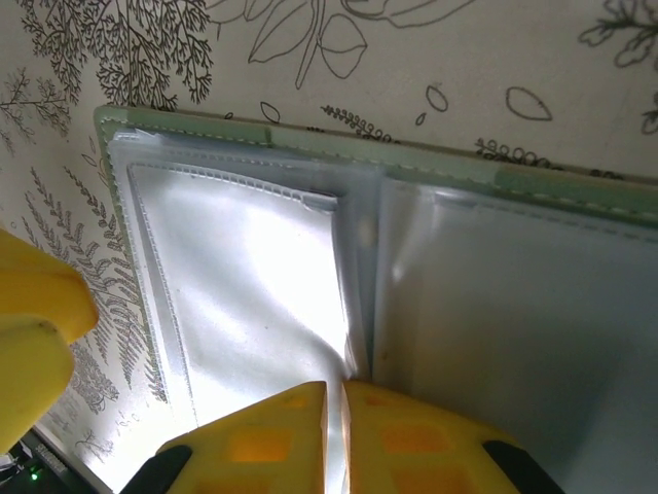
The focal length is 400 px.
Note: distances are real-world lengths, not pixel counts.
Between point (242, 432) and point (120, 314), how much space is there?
0.370 ft

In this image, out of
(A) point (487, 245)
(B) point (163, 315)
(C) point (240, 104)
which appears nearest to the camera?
(A) point (487, 245)

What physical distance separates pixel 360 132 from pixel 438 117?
0.01 meters

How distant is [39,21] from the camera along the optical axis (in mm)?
115

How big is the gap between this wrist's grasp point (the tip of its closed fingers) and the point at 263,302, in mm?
29

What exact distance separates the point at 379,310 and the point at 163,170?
0.201 feet

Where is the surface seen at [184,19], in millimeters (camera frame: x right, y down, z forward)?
(-31, -48, 85)

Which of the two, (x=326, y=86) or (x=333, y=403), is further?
(x=333, y=403)

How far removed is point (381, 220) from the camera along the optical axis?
0.237 ft

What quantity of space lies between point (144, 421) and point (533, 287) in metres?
0.19

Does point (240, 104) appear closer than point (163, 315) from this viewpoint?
Yes

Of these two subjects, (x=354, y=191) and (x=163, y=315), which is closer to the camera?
(x=354, y=191)

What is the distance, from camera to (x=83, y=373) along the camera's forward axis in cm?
21.7

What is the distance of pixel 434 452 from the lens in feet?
0.21

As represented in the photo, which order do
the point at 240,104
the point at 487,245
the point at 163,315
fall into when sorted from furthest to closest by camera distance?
1. the point at 163,315
2. the point at 240,104
3. the point at 487,245

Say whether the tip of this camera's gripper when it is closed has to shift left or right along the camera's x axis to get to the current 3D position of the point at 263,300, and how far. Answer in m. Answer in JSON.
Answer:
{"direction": "left", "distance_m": 0.017}

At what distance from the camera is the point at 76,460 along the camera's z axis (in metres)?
0.31

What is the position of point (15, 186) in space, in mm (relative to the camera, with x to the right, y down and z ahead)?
(-136, -26, 171)

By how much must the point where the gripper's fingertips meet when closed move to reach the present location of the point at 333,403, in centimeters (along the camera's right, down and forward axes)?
(-0.1, 0.3, 0.4)

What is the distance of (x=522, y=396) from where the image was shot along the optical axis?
0.07 m

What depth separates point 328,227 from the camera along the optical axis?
77 millimetres

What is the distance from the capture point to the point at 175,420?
0.538 feet

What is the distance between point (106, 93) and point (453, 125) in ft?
0.32

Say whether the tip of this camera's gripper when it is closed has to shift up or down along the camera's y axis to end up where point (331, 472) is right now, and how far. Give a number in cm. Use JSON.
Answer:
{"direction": "down", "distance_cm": 2.7}

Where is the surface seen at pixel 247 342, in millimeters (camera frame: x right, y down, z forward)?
(-22, 25, 106)

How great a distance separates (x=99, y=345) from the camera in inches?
7.31
